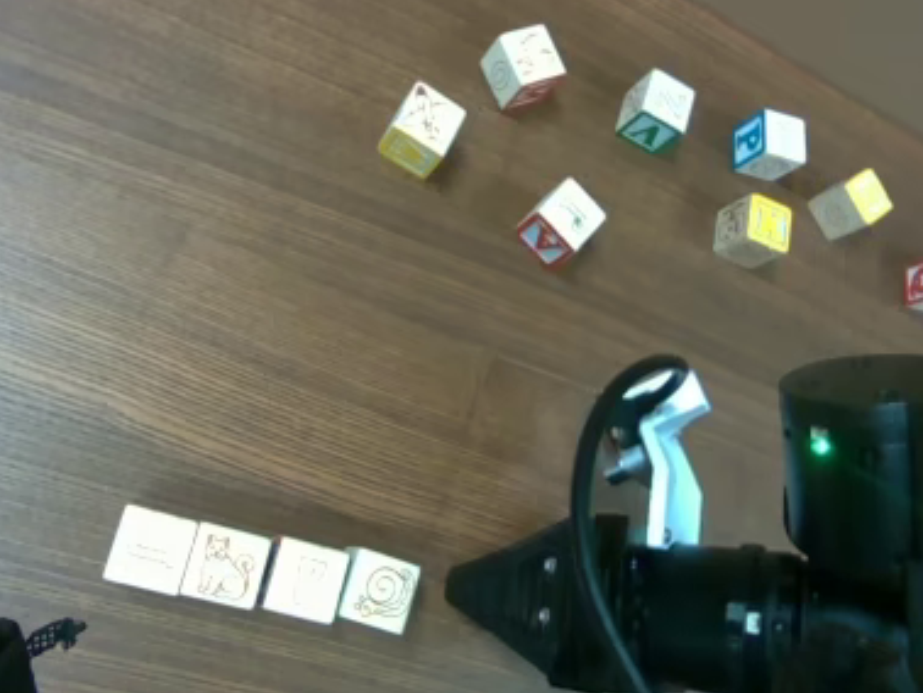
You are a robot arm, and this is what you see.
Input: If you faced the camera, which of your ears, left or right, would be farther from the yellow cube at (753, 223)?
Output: right
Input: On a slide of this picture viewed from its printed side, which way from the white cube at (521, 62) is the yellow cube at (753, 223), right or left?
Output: right
